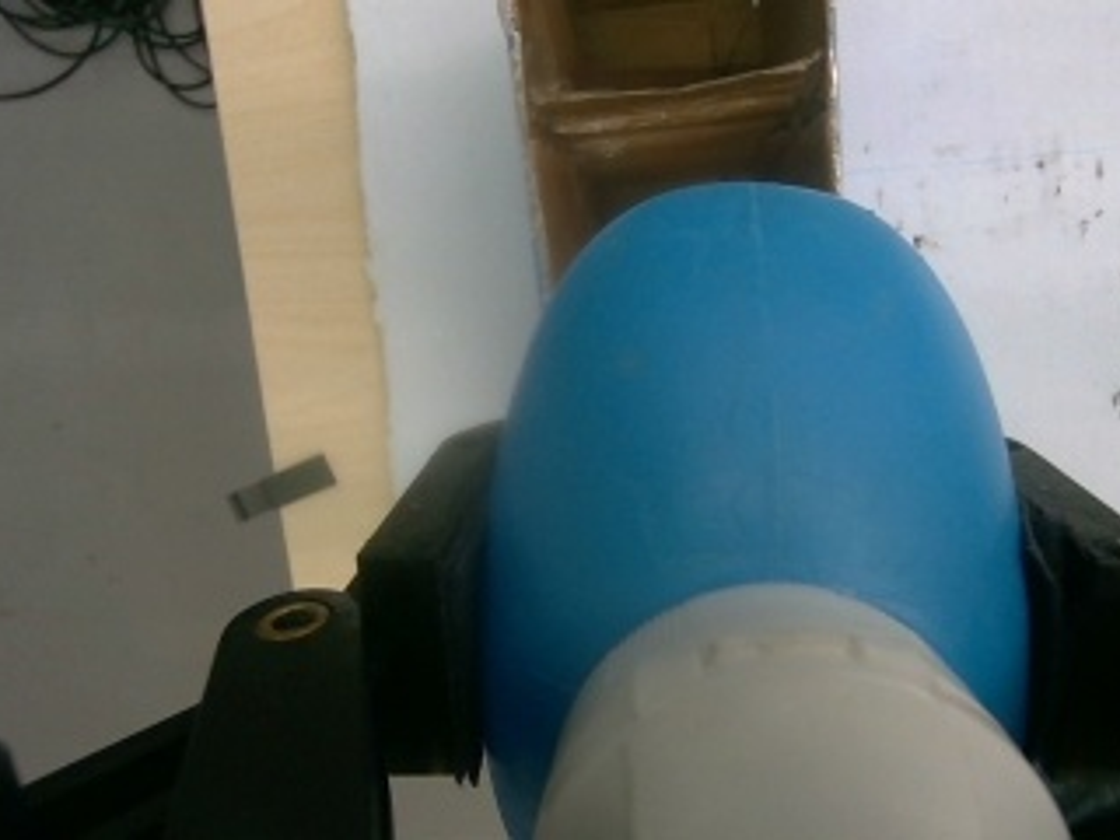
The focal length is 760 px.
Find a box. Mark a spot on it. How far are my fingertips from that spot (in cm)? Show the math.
Where the fingertips would meet: at (712, 471), depth ≈ 11.4 cm
Box: at (677, 92), depth ≈ 25.8 cm
Forward = object depth − fingertip depth = 25.8 − 11.4 = 14.4 cm
Right of the fingertips ≈ 0.0 cm
Down from the fingertips ≈ -11.9 cm
Straight-line distance = √(forward² + right² + down²) = √(14.4² + 0.0² + (-11.9)²) = 18.7 cm
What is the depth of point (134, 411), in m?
1.112
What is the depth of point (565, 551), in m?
0.074
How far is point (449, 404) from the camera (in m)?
0.439
